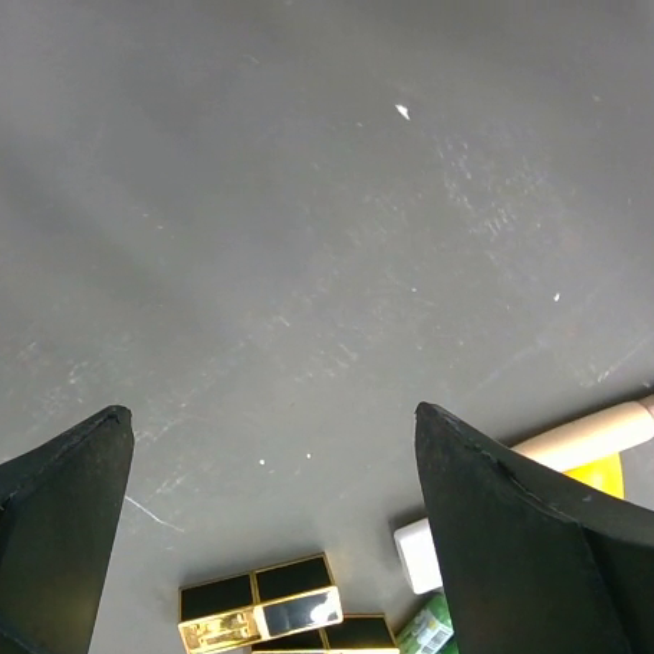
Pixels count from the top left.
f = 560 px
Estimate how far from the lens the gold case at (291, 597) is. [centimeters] 25.6 cm
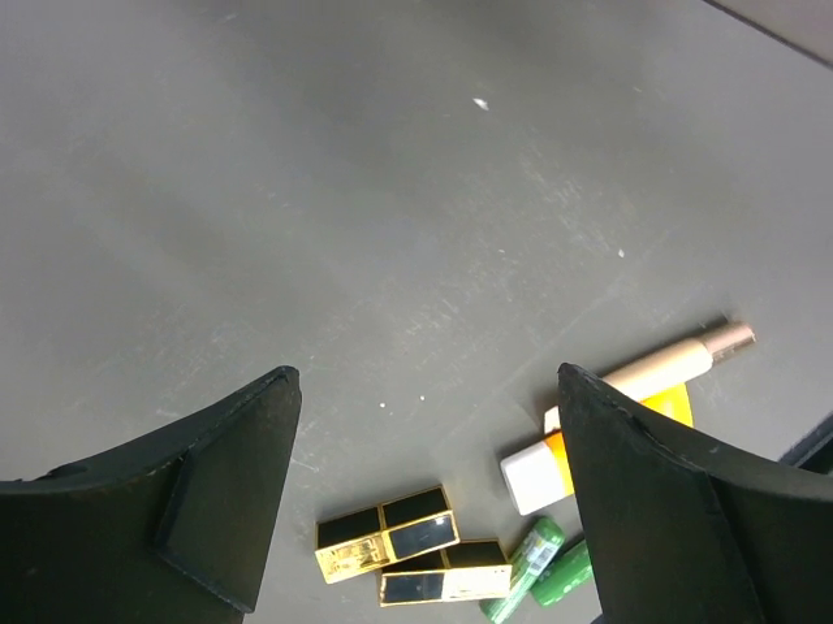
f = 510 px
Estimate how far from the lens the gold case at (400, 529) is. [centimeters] 26.6 cm
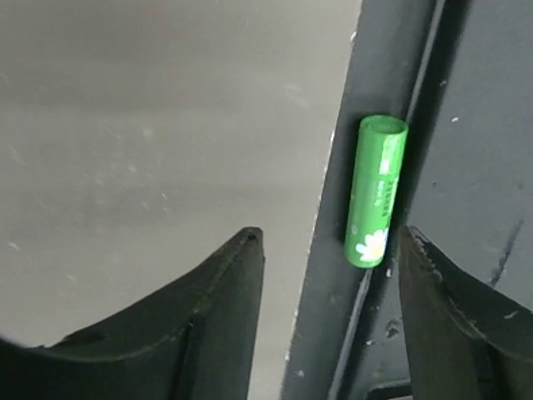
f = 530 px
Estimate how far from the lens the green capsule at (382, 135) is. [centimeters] 20.6 cm
